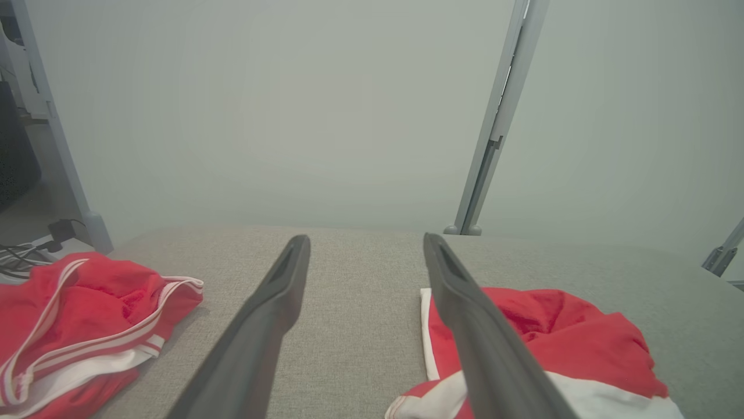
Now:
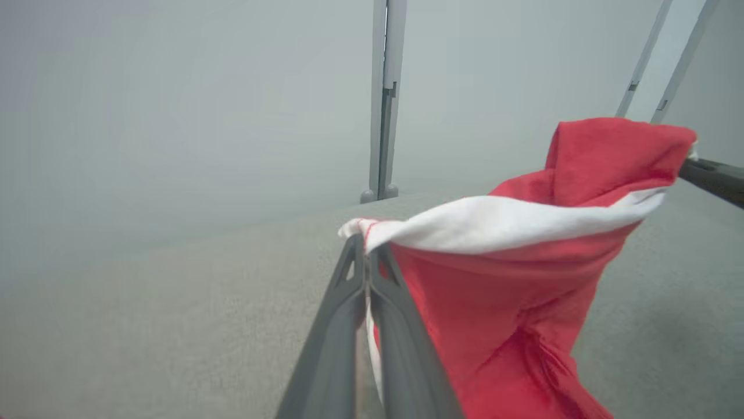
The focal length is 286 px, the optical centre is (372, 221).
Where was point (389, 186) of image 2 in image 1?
[474, 226]
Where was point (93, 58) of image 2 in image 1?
[280, 85]
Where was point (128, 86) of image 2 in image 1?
[296, 108]
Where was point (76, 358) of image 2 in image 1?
[237, 279]
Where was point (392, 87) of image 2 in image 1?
[497, 139]
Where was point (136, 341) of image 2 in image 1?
hidden
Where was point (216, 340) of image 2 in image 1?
[326, 295]
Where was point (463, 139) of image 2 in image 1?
[559, 200]
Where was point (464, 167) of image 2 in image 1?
[554, 227]
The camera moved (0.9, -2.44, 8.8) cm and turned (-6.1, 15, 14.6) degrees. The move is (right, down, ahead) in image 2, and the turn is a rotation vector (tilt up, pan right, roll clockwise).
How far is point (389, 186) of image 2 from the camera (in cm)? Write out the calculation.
Match in image 1: (474, 226)
Lens distortion: small
Corrected for the turn = (474, 226) rotated by (6.1, -15, -14.6) degrees = (391, 181)
Shift in y = 181 - 186 = -5 px, too small to triangulate
Estimated depth ~ 80.7 cm
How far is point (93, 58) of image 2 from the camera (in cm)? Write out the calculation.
Match in image 1: (280, 85)
Lens distortion: too large to triangulate
Estimated depth ~ 41.2 cm
